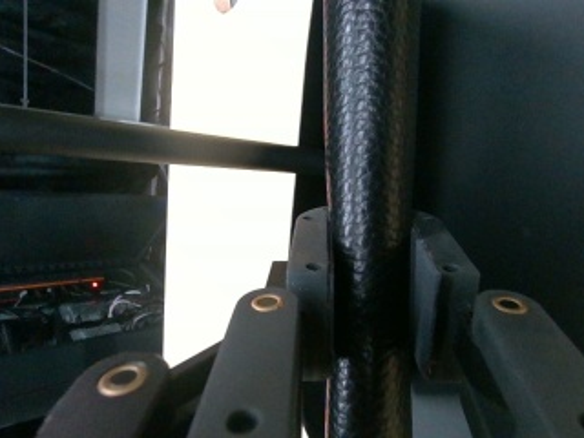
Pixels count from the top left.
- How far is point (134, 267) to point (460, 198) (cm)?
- approximately 172.7cm
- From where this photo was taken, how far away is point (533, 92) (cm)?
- approximately 13.6cm
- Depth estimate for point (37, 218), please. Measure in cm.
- approximately 140.2cm
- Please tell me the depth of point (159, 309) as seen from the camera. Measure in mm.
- approximately 1579mm
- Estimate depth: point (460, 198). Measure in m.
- approximately 0.160m
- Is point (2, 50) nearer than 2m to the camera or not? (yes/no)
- yes
